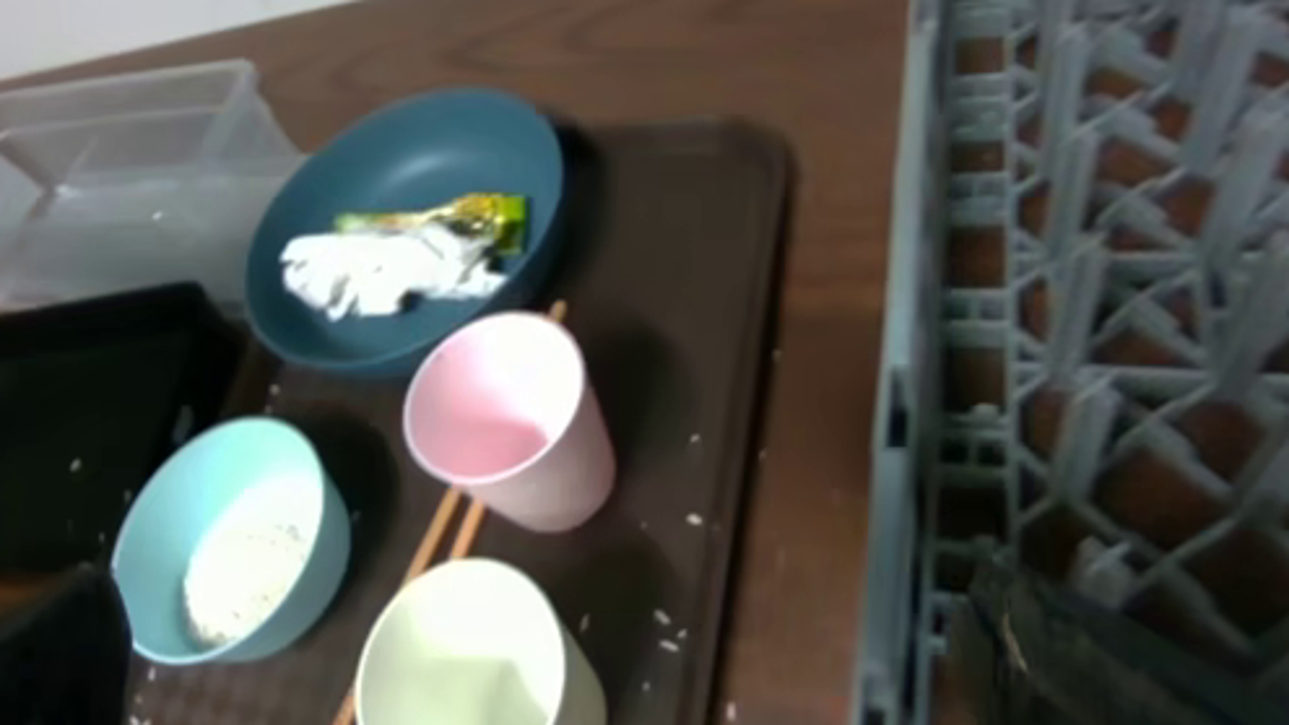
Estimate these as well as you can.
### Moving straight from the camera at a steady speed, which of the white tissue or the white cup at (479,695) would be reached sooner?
The white cup.

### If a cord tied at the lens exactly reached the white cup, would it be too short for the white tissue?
Yes.

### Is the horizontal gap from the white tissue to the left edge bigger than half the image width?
No.

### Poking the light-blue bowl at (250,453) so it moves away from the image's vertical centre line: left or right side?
Right.

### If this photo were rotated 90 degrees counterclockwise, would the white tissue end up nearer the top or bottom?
Bottom.

